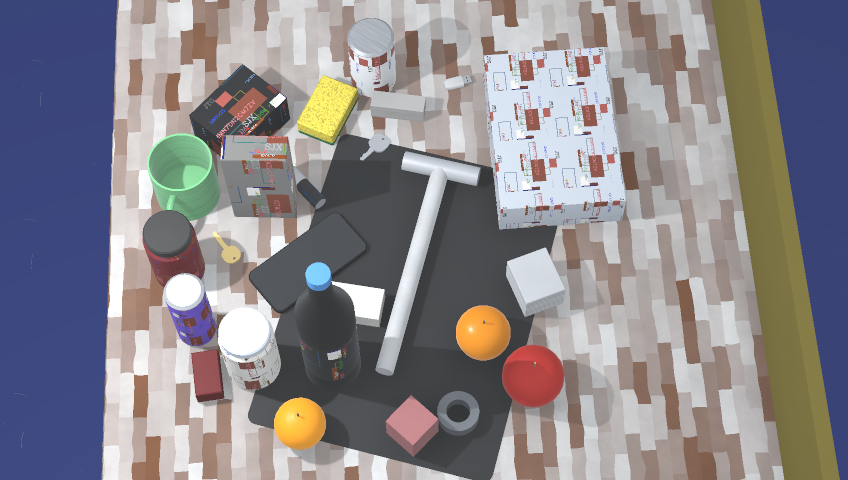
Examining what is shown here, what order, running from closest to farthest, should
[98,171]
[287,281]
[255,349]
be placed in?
[255,349] < [287,281] < [98,171]

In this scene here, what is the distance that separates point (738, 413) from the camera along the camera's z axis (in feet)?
7.192

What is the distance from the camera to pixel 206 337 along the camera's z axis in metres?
2.222

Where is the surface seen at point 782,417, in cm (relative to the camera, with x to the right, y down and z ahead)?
(46.9, 23.2, 214.4)

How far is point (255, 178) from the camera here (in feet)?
7.267

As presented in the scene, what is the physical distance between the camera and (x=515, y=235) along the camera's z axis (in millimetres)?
2307

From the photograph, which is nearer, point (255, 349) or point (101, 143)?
point (255, 349)

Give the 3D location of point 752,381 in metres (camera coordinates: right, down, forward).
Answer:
(0.443, 0.191, 2.211)

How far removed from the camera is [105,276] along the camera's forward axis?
329.6 cm

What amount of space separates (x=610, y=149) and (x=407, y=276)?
336mm

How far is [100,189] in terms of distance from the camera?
3.380 m

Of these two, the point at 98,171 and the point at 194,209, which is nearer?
the point at 194,209

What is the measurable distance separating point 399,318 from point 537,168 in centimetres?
28.6

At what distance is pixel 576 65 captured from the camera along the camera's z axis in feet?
7.711

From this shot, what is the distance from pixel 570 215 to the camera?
90.04 inches

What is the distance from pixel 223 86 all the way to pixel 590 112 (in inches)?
20.63

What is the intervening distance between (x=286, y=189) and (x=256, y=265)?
125 millimetres
